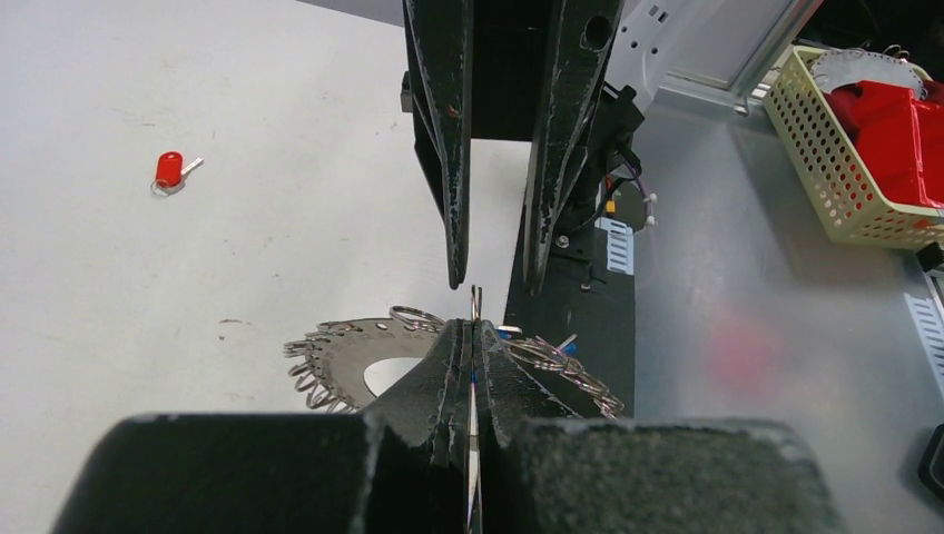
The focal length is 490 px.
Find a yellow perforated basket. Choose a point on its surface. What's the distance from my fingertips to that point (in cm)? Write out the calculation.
Where the fingertips would meet: pixel (472, 332), depth ≈ 14.9 cm
Yellow perforated basket: pixel (863, 219), depth ≈ 54.3 cm
Ahead = object depth - fingertip depth = 54.3 - 14.9 = 39.4 cm
Right of the fingertips ≈ 44.1 cm
Down from the fingertips ≈ -7.8 cm
Distance = sqrt(ahead^2 + right^2 + down^2) = sqrt(39.4^2 + 44.1^2 + (-7.8)^2) = 59.6 cm
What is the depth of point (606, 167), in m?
0.46
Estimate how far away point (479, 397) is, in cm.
8.7
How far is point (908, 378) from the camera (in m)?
0.50
